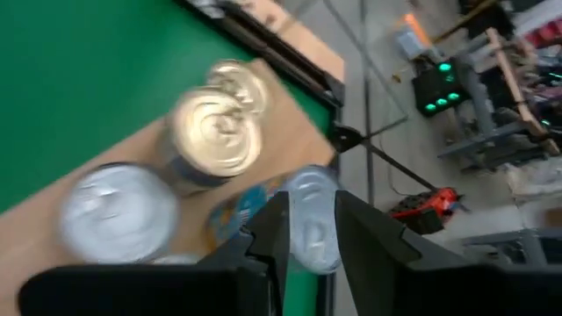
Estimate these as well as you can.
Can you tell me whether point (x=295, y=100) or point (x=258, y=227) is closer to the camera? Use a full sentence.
From the camera's viewpoint, the closer of point (x=295, y=100) and point (x=258, y=227) is point (x=258, y=227).
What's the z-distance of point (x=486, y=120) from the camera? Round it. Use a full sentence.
In this image, the depth of point (x=486, y=120) is roughly 3.0 metres.
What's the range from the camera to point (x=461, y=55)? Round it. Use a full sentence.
The distance between the camera and point (x=461, y=55) comes out to 3.4 metres.
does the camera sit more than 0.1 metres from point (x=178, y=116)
Yes
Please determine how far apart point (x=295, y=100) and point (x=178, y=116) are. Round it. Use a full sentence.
Measured in 3D, the distance from point (x=295, y=100) to point (x=178, y=116) is 0.3 metres.
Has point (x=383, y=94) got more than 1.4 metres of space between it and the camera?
Yes
